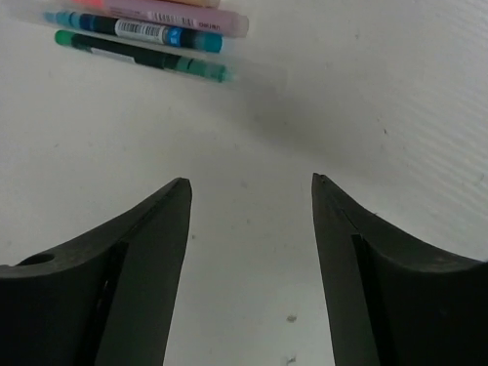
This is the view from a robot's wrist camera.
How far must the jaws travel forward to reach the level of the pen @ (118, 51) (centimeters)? Approx. 8.8 centimeters.
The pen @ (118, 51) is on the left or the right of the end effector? Left.
